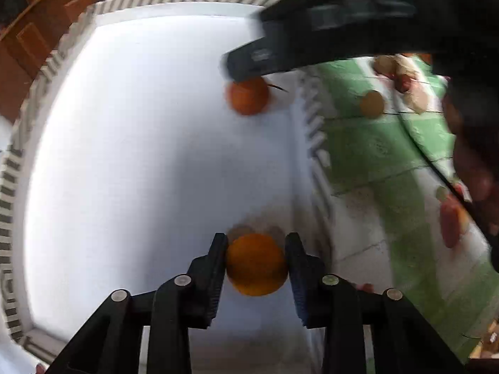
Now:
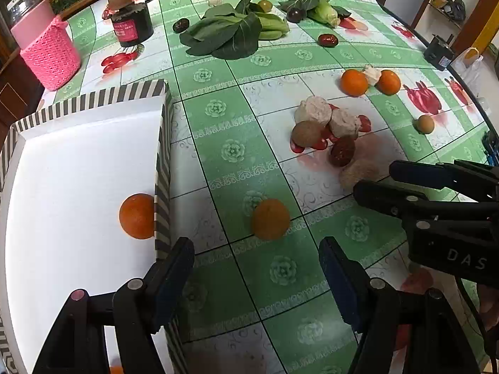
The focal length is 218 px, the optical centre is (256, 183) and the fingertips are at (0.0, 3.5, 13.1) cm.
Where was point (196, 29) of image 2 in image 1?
out of view
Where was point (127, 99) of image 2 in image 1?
[233, 0]
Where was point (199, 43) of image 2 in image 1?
out of view
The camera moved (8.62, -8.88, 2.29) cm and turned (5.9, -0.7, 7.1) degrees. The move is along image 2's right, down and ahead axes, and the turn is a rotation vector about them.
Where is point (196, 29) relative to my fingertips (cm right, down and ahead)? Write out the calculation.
In image 1: out of view, so can't triangulate
Depth by eye ≈ 21.4 cm
Right of the camera ≈ -7.5 cm
Down from the camera ≈ -19.2 cm
From the fingertips = (right, down, depth) - fingertips = (-7.5, -19.2, 21.4) - (0.0, 3.5, 13.1) = (-7.5, -22.7, 8.3) cm
Between the fingers? no
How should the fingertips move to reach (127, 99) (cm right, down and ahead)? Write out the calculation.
In image 1: (233, 0)
Lens distortion: too large to triangulate
Depth by eye ≈ 16.2 cm
Right of the camera ≈ -11.7 cm
Down from the camera ≈ -7.6 cm
From the fingertips = (right, down, depth) - fingertips = (-11.7, -7.6, 16.2) - (0.0, 3.5, 13.1) = (-11.7, -11.1, 3.1) cm
Between the fingers? no
